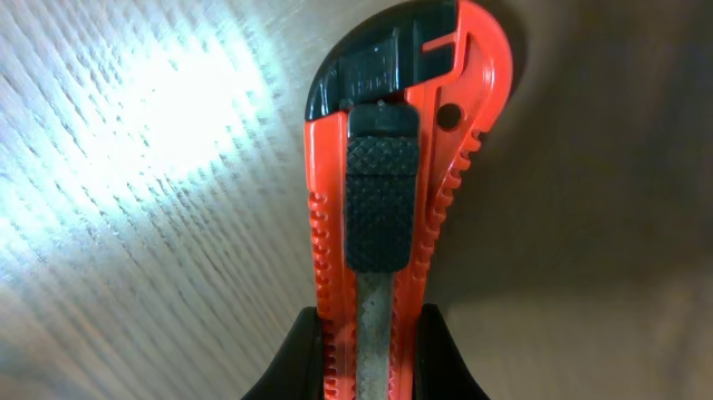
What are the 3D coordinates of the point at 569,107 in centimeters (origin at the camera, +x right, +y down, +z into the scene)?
(4.7, -2.0, 7.9)

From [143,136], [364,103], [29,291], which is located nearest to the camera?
[364,103]

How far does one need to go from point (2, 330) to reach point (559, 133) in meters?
0.18

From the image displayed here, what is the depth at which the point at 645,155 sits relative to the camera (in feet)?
0.27

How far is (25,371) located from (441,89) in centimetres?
16.7

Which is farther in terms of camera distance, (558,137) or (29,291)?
(29,291)

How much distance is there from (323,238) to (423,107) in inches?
1.27

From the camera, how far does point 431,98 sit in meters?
0.07

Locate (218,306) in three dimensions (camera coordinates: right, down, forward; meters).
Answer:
(-0.042, 0.032, 0.110)

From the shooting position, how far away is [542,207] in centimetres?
9.0

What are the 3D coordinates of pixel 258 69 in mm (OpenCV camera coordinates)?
(-21, -29, 79)

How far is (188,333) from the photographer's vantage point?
115mm

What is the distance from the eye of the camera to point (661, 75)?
0.07m

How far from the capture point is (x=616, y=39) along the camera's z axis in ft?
0.24

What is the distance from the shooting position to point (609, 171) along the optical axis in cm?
8.5

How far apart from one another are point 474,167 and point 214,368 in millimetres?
106

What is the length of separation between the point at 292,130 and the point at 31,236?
0.273 feet

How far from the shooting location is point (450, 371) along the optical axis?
0.06 m

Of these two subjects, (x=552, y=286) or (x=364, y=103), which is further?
(x=552, y=286)

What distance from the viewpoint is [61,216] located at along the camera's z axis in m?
0.10

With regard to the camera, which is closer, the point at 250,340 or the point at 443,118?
the point at 443,118

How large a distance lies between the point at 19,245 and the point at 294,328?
8.7cm

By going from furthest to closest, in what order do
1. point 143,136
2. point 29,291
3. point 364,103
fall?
point 29,291
point 143,136
point 364,103
